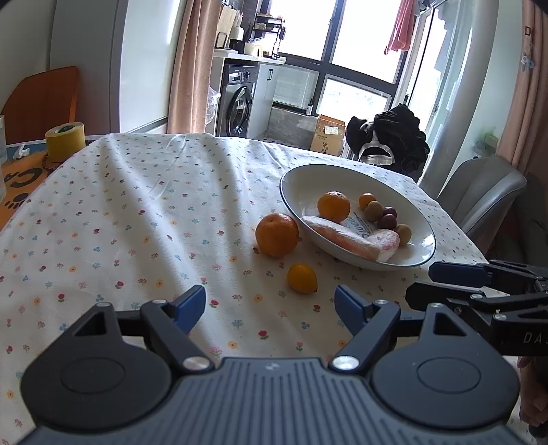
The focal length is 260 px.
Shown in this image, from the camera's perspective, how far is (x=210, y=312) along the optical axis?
0.605 ft

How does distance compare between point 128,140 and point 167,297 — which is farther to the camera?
point 128,140

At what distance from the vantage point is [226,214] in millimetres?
285

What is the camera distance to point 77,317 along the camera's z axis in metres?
0.145

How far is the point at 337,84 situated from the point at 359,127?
168.3 centimetres

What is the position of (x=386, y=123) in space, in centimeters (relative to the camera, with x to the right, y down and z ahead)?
(56.8, -51.6, 108.5)

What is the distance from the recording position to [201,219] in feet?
0.894

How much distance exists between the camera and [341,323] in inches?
7.88

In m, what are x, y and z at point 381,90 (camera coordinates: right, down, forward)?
(1.179, -1.476, 2.247)

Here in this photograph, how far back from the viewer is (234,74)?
1.464 m

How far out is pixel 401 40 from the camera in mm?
1360

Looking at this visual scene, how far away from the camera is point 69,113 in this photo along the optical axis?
0.618 m

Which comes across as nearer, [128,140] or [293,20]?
[128,140]

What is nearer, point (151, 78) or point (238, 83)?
point (151, 78)

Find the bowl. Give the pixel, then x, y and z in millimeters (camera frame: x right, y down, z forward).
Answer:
(416, 255), at (168, 31, 259)

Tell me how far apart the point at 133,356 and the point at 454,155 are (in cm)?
143.8

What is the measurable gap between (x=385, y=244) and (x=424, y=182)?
1222 mm

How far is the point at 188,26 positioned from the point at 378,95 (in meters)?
2.229
